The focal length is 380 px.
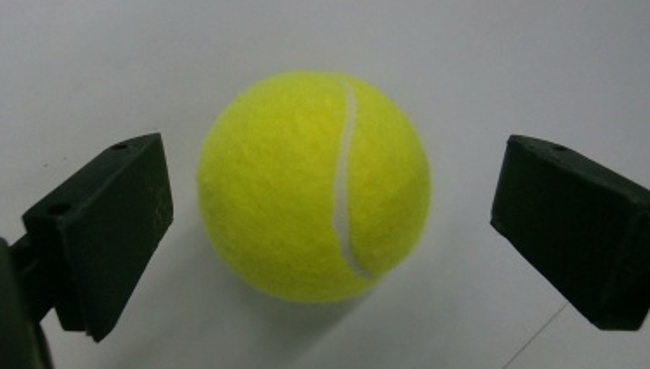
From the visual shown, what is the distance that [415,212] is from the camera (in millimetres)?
94

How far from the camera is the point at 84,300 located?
63 mm

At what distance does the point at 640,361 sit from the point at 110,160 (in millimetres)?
198

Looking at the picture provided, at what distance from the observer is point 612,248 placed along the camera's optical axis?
69 mm

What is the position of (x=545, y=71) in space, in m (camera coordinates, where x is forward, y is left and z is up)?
(0.181, -0.104, 0.053)

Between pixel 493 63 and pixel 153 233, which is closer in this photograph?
pixel 153 233

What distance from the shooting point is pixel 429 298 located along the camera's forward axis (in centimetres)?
14.1

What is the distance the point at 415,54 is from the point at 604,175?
0.365ft

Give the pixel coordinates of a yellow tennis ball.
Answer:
[314,186]

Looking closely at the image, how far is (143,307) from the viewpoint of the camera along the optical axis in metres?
0.123

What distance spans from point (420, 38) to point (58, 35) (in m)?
0.152

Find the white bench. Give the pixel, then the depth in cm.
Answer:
[70, 56], 14.1 cm

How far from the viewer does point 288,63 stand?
0.157 m

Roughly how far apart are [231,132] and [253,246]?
0.089 feet

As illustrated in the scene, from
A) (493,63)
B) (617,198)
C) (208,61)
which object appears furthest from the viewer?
(493,63)

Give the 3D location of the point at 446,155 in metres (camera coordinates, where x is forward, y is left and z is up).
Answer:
(0.159, -0.050, 0.012)

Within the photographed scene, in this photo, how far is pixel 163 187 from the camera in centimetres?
9.0

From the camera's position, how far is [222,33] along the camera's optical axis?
0.510 ft

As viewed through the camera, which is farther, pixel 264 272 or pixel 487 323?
pixel 487 323
